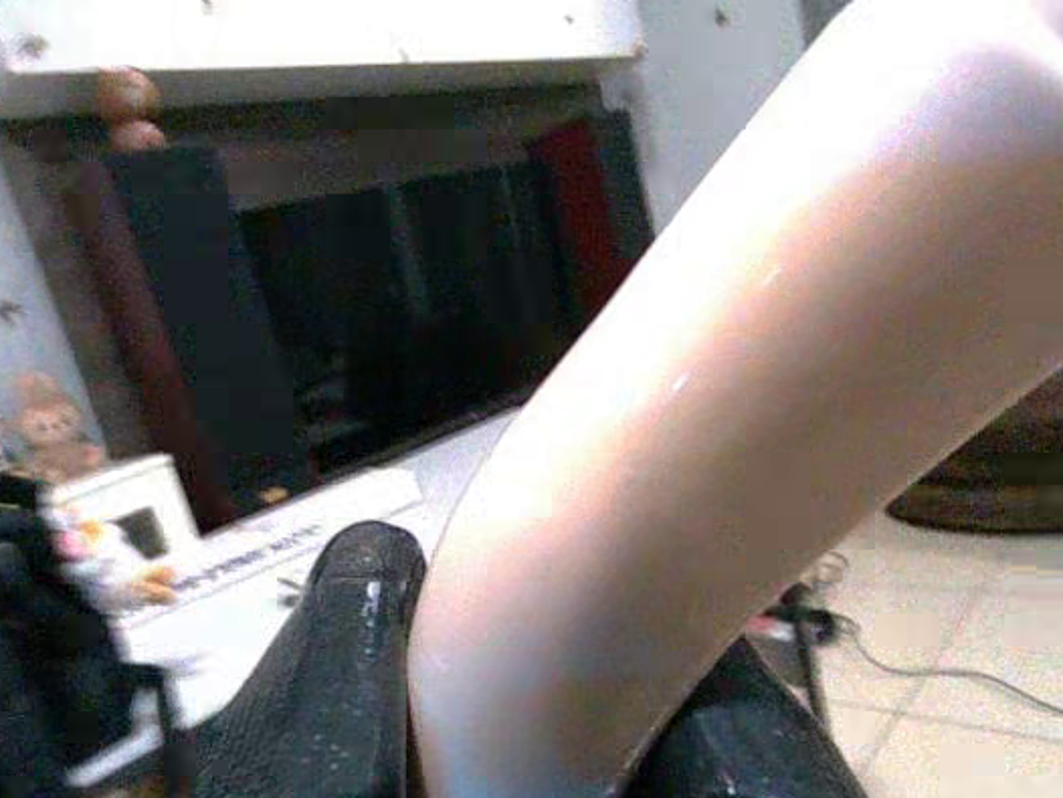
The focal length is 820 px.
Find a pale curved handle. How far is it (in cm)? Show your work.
Location: (686, 465)
Edges: (583, 342), (843, 538)
Apparent size = √((843 - 583)² + (538 - 342)²) = 326 px
Actual size ≈ 2.4 cm
Depth = focal length × actual size / apparent size = 820 × 2.4 / 326 = 6.0 cm
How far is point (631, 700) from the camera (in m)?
0.06
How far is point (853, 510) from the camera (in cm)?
6.0
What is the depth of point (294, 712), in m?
0.06
